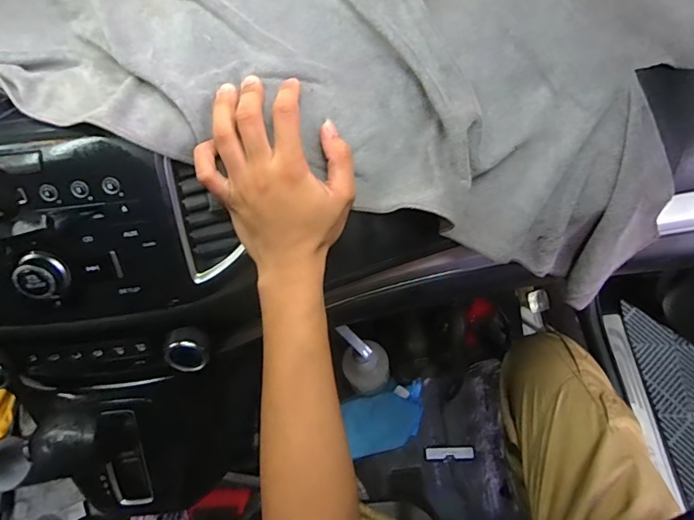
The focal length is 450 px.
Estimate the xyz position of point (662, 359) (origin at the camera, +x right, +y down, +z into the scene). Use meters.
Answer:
(0.892, 0.281, 1.268)

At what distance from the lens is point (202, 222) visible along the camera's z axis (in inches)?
14.98

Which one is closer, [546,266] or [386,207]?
[386,207]

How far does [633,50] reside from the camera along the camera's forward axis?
35.9 centimetres

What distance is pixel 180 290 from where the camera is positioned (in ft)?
1.282

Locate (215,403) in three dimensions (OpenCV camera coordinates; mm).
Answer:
(-151, 165, 516)

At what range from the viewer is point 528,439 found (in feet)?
2.077

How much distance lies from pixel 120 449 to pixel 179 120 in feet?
1.186

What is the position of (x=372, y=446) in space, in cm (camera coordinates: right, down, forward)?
(5.1, 36.9, 89.0)

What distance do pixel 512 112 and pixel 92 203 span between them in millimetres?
335

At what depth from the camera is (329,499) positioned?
30.8 cm

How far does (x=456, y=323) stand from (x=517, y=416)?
0.202 meters

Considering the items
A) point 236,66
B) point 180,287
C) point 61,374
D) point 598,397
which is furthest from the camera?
point 598,397

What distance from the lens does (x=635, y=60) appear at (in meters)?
0.354

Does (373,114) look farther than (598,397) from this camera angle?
No

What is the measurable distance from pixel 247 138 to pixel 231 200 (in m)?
0.049

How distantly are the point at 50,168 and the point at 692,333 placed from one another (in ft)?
3.268

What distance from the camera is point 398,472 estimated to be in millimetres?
888

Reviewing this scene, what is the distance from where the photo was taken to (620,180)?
14.80 inches

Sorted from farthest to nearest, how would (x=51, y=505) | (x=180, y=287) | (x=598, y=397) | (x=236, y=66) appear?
1. (x=51, y=505)
2. (x=598, y=397)
3. (x=180, y=287)
4. (x=236, y=66)

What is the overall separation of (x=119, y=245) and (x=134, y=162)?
2.80 inches

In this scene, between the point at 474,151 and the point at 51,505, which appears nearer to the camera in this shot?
the point at 474,151

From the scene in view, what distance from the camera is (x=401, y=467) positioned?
89.2cm
